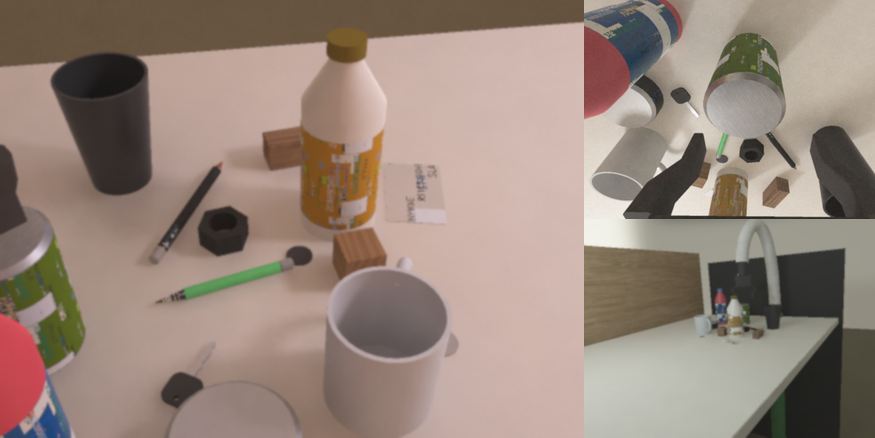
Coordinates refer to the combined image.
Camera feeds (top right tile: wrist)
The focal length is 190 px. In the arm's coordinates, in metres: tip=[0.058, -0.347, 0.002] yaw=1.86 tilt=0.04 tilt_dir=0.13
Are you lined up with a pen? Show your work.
Pen: at (721, 145)
Where the gripper would land: (758, 118)
Gap right in the image ≈ -0.064 m
Gap up in the image ≈ -0.155 m
Image right, in the arm's axes = (cos(yaw), sin(yaw)) = (cos(1.86), sin(1.86)) = (-0.285, 0.958)
Image up, in the arm's axes = (-sin(yaw), cos(yaw)) = (-0.958, -0.285)
Move = gap right * image right + gap up * image up = -0.064 * (-0.285, 0.958) + (-0.155) * (-0.958, -0.285) = (0.167, -0.017) m
New position = tip + move = (0.058, -0.347) + (0.167, -0.017) = (0.225, -0.364) m
Length of the move = sqrt(0.167^2 + (-0.017)^2) = 0.168 m
Lined up (within 0.02 m)? 0.168 >= 0.02, so no
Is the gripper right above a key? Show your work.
Key: at (683, 98)
Where the gripper would land: (758, 118)
Gap right in the image ≈ -0.115 m
Gap up in the image ≈ -0.059 m (as if seen from straight overhead; perspective puts the point's pixel above the landing spot)
Image right, in the arm's axes = (cos(yaw), sin(yaw)) = (cos(1.86), sin(1.86)) = (-0.285, 0.958)
Image up, in the arm's axes = (-sin(yaw), cos(yaw)) = (-0.958, -0.285)
Move = gap right * image right + gap up * image up = -0.115 * (-0.285, 0.958) + (-0.059) * (-0.958, -0.285) = (0.089, -0.093) m
New position = tip + move = (0.058, -0.347) + (0.089, -0.093) = (0.147, -0.440) m
Length of the move = sqrt(0.089^2 + (-0.093)^2) = 0.129 m
Lined up (within 0.02 m)? 0.129 >= 0.02, so no
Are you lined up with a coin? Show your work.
Coin: at (722, 159)
Where the gripper would land: (758, 118)
Gap right in the image ≈ -0.068 m
Gap up in the image ≈ -0.204 m
Image right, in the arm's axes = (cos(yaw), sin(yaw)) = (cos(1.86), sin(1.86)) = (-0.285, 0.958)
Image up, in the arm's axes = (-sin(yaw), cos(yaw)) = (-0.958, -0.285)
Move = gap right * image right + gap up * image up = -0.068 * (-0.285, 0.958) + (-0.204) * (-0.958, -0.285) = (0.215, -0.007) m
New position = tip + move = (0.058, -0.347) + (0.215, -0.007) = (0.273, -0.354) m
Length of the move = sqrt(0.215^2 + (-0.007)^2) = 0.215 m
Lined up (within 0.02 m)? 0.215 >= 0.02, so no
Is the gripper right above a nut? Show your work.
Nut: at (752, 146)
Where the gripper would land: (758, 118)
Gap right in the image ≈ -0.010 m
Gap up in the image ≈ -0.147 m
Image right, in the arm's axes = (cos(yaw), sin(yaw)) = (cos(1.86), sin(1.86)) = (-0.285, 0.958)
Image up, in the arm's axes = (-sin(yaw), cos(yaw)) = (-0.958, -0.285)
Move = gap right * image right + gap up * image up = -0.010 * (-0.285, 0.958) + (-0.147) * (-0.958, -0.285) = (0.144, 0.032) m
New position = tip + move = (0.058, -0.347) + (0.144, 0.032) = (0.202, -0.315) m
Length of the move = sqrt(0.144^2 + 0.032^2) = 0.148 m
Lined up (within 0.02 m)? 0.148 >= 0.02, so no
